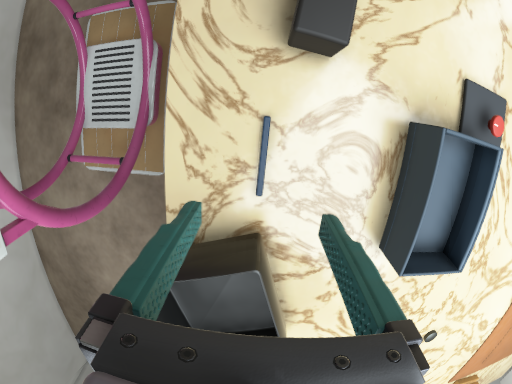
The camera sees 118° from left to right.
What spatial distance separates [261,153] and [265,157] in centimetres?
1.1

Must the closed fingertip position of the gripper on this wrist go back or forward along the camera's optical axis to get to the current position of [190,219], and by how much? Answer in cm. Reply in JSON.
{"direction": "back", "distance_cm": 3.0}

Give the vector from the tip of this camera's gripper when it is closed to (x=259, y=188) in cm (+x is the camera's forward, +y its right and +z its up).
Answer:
(32.4, 0.3, 2.5)

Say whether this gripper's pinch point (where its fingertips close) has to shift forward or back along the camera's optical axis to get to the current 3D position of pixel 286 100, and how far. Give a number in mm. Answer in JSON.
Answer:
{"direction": "forward", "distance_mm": 278}

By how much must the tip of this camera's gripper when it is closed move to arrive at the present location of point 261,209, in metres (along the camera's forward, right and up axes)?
(0.352, 0.008, -0.018)

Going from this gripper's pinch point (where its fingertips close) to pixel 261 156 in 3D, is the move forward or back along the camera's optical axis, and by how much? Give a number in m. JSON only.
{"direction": "forward", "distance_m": 0.303}

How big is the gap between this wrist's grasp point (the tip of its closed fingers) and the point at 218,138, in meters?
0.338

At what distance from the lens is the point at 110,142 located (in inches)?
39.82

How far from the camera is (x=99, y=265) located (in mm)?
1493

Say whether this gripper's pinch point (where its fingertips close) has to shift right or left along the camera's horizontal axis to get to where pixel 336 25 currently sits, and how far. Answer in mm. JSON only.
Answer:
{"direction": "right", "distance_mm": 116}

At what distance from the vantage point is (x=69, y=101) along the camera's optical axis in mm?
1123

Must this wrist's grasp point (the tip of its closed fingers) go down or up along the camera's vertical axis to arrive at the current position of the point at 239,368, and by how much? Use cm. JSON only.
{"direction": "down", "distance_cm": 2.1}

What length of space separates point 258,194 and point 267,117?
0.497ft

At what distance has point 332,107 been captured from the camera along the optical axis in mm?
445

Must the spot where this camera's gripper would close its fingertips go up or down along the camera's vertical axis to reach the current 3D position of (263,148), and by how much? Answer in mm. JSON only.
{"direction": "up", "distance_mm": 100}

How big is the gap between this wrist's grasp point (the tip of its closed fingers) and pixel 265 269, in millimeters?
337

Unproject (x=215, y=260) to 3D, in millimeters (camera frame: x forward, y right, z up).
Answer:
(461, -77, -131)

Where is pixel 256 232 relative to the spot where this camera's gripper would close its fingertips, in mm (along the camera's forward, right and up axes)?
(370, -3, -70)

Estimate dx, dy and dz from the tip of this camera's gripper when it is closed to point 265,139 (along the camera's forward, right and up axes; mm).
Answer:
(292, 14, 116)
